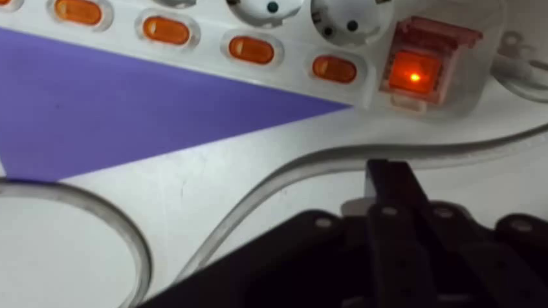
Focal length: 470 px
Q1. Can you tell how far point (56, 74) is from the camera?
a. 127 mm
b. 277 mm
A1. b

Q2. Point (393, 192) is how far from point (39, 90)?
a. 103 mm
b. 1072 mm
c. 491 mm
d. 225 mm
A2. d

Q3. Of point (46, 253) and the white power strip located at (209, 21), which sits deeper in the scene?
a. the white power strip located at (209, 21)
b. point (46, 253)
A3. b

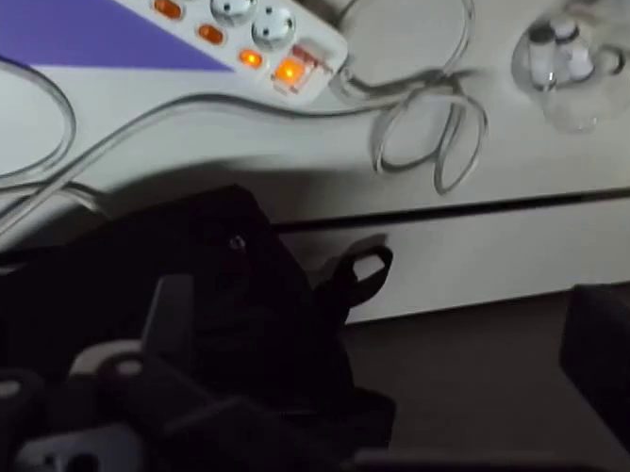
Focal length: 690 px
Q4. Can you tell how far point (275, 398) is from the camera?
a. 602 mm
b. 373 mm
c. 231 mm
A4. a

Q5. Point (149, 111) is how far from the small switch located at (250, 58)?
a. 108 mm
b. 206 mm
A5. a

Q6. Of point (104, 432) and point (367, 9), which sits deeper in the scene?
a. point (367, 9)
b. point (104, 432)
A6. a

